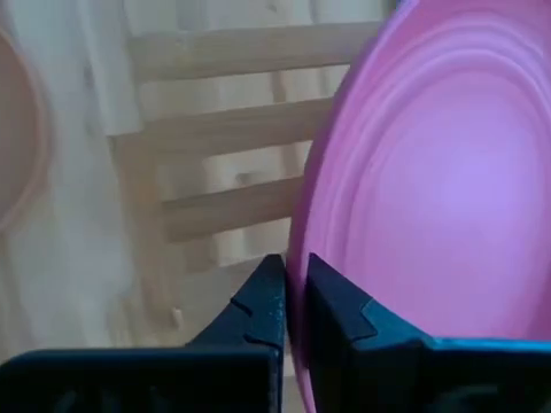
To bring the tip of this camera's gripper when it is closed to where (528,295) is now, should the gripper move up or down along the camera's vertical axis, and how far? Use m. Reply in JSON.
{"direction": "down", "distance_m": 0.023}

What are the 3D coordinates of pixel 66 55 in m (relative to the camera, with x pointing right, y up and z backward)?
(-0.147, 0.106, -0.252)

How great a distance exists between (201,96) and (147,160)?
6.5cm

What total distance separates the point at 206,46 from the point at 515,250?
246mm

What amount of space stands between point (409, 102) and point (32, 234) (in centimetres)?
25.9

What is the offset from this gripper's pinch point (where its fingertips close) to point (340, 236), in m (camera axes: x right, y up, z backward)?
(0.018, 0.008, -0.019)

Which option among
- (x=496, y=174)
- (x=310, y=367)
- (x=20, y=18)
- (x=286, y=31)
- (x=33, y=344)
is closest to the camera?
(x=310, y=367)

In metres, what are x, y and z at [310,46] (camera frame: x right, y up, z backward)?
(0.029, 0.136, -0.318)

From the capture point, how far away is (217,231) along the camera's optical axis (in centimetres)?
30.5

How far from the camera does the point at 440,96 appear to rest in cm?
13.6

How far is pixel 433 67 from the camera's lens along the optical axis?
0.129 meters

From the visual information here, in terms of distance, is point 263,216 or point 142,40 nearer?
point 142,40

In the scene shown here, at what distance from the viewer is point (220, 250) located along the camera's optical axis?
30.8cm

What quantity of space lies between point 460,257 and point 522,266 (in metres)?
0.042

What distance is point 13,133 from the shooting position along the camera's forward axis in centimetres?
24.4

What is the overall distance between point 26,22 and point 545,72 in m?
0.299

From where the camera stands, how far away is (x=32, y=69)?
0.804 feet

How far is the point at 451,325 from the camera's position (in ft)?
0.536

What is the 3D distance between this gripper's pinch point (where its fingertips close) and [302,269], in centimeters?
1.6

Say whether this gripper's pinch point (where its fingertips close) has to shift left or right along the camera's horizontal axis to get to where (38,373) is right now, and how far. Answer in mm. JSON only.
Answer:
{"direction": "left", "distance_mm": 27}

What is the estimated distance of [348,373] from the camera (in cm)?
6.3

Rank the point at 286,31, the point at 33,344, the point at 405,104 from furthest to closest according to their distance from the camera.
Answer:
the point at 286,31
the point at 33,344
the point at 405,104

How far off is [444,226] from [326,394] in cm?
10.2

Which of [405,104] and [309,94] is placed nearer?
[405,104]

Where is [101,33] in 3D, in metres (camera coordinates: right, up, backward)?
(-0.125, 0.124, -0.259)

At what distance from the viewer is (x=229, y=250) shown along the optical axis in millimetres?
310

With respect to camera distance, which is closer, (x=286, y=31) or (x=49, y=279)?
(x=49, y=279)
